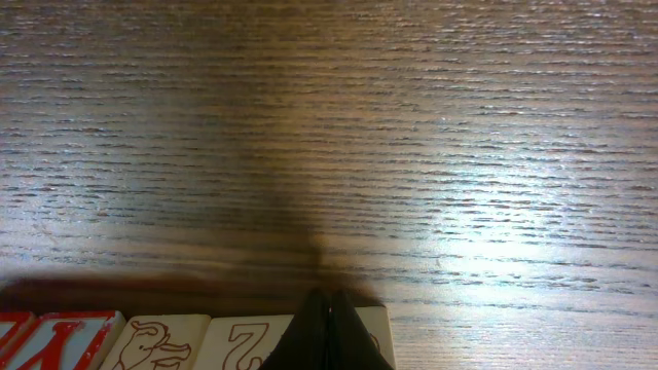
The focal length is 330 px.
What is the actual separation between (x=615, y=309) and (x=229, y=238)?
0.13m

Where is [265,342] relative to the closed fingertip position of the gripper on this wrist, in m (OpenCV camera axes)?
(-0.019, 0.015, 0.009)

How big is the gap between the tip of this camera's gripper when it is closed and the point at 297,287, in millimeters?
15

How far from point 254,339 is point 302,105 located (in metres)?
0.07

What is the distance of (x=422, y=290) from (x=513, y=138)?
5.5 cm

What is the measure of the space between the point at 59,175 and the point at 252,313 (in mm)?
71

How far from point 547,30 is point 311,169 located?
59 mm

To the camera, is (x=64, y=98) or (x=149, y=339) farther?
(x=149, y=339)

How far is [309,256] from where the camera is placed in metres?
0.10

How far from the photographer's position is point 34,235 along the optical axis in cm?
9.8

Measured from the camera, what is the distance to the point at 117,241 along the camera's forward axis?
99 millimetres

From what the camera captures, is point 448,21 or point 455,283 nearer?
point 448,21

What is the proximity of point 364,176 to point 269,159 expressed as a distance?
0.02 meters

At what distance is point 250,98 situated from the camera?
7.5 centimetres

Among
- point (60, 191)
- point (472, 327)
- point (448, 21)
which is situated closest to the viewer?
point (448, 21)

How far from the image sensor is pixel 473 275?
0.10 metres

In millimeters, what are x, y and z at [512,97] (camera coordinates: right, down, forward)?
(41, -19, 73)

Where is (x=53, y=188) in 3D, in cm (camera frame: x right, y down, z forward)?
(-7.3, 0.1, 8.9)

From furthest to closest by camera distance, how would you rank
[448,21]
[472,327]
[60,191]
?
[472,327]
[60,191]
[448,21]

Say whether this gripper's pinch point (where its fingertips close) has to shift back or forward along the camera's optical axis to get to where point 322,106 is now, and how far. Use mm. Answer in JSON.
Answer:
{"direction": "back", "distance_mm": 19}

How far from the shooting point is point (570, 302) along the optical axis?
0.11 metres

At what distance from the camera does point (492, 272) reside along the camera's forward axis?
0.333ft

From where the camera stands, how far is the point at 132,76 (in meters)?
0.07

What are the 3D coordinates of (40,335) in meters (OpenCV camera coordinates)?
(-0.093, 0.049, 0.108)

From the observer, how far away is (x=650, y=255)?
3.81 inches

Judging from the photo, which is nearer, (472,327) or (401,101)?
(401,101)

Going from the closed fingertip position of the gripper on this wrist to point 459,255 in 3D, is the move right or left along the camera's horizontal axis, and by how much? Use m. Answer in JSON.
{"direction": "right", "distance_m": 0.039}
